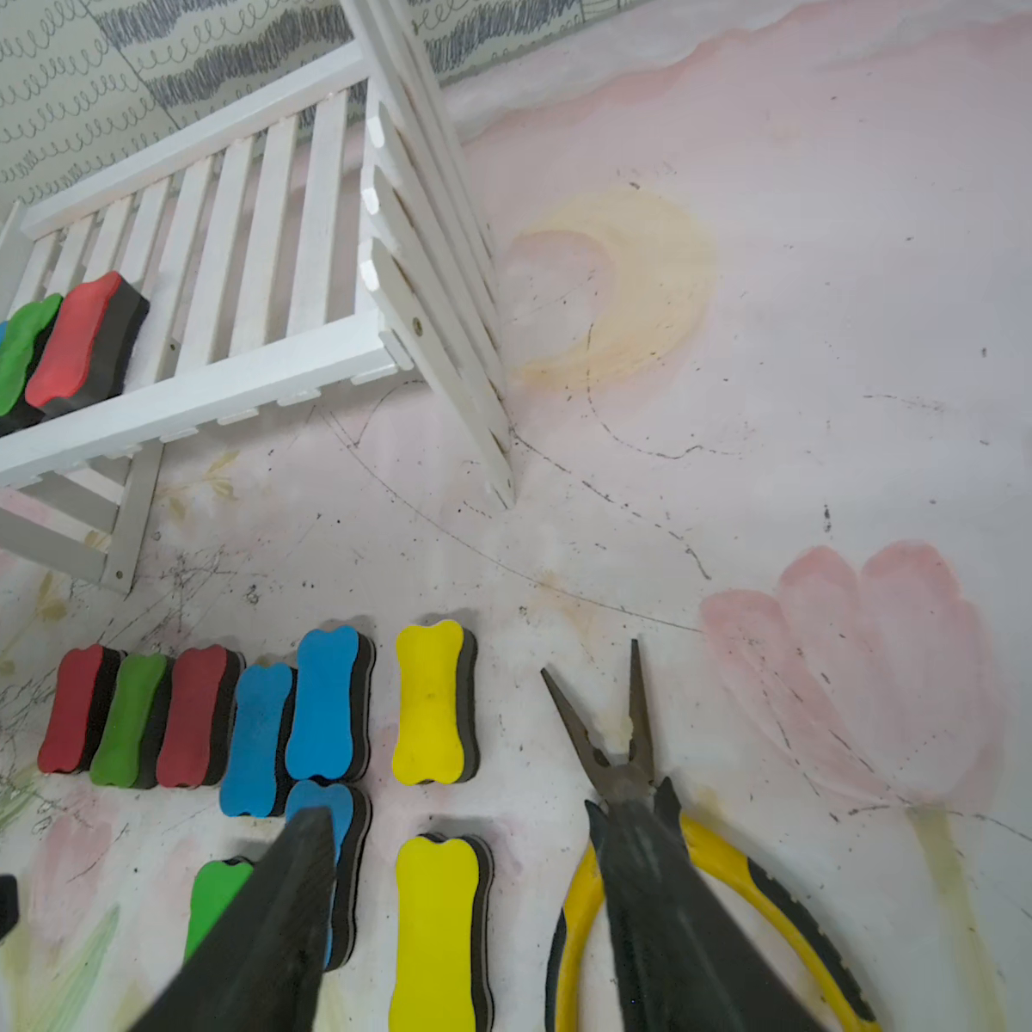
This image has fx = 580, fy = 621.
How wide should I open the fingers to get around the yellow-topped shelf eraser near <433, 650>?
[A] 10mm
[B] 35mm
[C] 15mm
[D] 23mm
[B] 35mm

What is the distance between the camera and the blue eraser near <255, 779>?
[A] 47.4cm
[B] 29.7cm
[B] 29.7cm

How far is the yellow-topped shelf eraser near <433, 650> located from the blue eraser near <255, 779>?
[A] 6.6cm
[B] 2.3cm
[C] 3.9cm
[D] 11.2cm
[D] 11.2cm

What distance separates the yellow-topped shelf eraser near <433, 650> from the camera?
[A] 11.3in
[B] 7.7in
[A] 11.3in

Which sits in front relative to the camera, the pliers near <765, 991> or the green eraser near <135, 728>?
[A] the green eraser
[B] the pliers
[B] the pliers

